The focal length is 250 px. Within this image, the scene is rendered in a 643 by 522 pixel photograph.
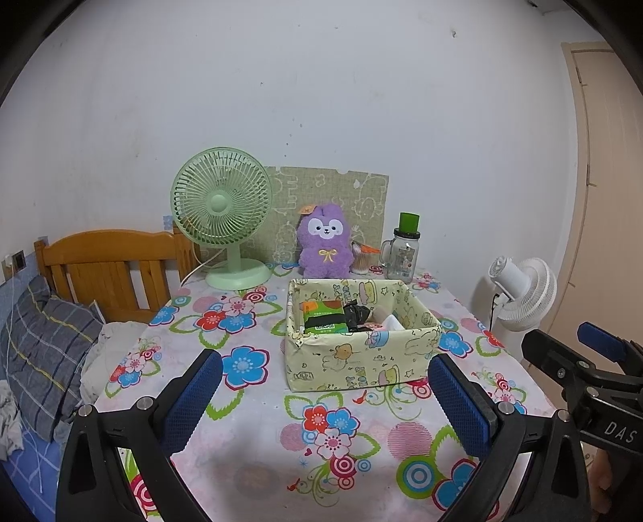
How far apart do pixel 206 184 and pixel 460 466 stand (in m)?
0.61

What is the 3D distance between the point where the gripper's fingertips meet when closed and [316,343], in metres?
0.14

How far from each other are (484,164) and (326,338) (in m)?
0.84

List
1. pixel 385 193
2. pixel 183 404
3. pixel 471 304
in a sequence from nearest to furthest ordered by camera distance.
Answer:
pixel 183 404
pixel 385 193
pixel 471 304

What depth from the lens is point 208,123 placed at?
0.55 m

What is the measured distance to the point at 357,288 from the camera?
0.42m

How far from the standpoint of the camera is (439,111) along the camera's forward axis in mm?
590

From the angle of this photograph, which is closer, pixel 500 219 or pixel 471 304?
pixel 500 219

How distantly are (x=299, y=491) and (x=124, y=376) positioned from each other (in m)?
0.31

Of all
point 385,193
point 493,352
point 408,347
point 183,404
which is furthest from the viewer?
point 385,193

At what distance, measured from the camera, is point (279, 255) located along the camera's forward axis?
74.1cm

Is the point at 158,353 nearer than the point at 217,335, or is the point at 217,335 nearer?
the point at 158,353

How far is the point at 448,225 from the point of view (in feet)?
2.48

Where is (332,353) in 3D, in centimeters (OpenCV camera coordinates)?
(1.0, 8.2, 27.3)

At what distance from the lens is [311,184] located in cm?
66.7

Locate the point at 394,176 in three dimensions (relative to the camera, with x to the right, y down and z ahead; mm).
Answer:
(211, -315, 676)

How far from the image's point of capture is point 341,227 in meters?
0.65

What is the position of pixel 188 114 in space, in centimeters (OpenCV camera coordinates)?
(-39.9, -48.9, 52.2)

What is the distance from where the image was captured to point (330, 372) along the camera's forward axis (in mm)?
288

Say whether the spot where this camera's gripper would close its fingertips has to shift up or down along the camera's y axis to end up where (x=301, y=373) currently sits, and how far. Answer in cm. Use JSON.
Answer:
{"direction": "down", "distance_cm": 7.7}

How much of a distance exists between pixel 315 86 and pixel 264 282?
0.57 meters

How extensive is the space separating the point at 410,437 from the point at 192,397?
0.884 ft

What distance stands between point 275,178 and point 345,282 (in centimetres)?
41.4

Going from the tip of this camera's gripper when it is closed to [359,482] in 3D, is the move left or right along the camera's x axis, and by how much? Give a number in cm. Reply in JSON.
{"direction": "right", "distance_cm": 3.6}

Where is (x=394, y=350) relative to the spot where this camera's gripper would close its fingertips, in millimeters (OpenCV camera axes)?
(86, 51, 158)

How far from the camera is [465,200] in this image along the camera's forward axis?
722 millimetres

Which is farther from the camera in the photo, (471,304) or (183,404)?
(471,304)
